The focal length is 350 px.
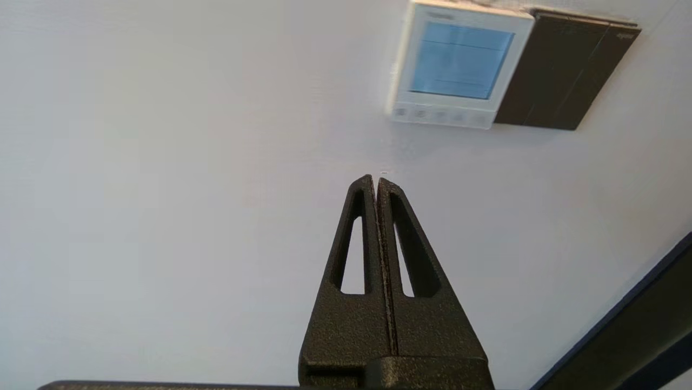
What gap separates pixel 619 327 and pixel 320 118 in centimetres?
56.4

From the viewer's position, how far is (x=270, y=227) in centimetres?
35.0

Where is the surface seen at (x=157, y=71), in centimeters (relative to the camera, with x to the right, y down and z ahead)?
(-13.3, -9.0, 24.5)

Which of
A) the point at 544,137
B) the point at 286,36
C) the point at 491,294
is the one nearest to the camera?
the point at 286,36

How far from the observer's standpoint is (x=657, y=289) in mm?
466

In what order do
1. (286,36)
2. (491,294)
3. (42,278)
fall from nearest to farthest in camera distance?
(286,36), (42,278), (491,294)

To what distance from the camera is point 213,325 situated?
0.437 m

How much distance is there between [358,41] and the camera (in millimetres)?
250

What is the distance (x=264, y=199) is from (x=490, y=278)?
0.963 ft

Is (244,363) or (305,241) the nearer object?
(305,241)

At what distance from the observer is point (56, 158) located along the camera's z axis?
277 mm

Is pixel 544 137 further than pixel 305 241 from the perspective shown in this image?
No

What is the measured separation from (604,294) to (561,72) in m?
0.370

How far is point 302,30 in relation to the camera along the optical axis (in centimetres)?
23.9

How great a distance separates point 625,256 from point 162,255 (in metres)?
0.537

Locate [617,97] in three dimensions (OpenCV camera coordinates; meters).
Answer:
(0.226, -0.086, 0.291)

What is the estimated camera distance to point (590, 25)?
24.1 cm

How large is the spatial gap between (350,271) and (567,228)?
24.7 centimetres

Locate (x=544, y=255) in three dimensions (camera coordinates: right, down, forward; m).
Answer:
(0.234, 0.066, 0.415)

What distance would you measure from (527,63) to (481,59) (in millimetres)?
36

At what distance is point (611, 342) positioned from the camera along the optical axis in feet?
1.854

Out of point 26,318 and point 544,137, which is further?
point 26,318

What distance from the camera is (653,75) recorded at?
281 mm
